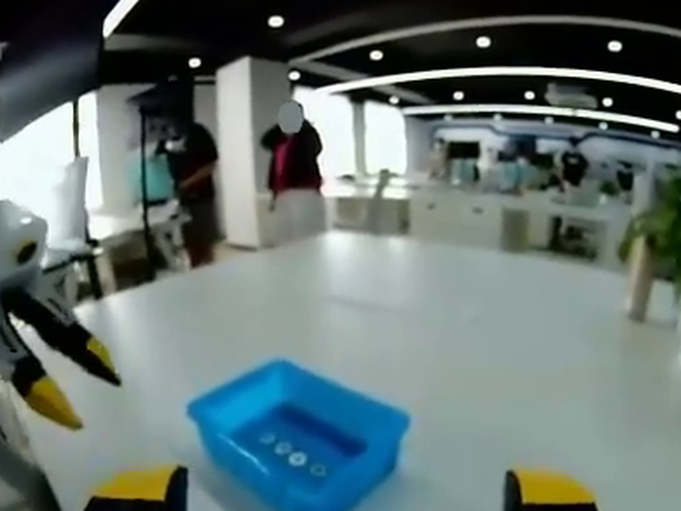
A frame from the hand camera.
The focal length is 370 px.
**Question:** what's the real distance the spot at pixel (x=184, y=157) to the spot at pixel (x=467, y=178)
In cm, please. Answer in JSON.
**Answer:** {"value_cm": 400}

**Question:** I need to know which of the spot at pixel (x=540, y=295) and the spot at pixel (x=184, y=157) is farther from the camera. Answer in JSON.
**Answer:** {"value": "spot at pixel (x=184, y=157)"}

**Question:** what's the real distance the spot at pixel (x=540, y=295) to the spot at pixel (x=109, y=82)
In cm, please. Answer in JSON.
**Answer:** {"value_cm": 470}

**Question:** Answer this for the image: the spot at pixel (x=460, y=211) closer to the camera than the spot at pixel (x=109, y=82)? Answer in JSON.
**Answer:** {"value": true}

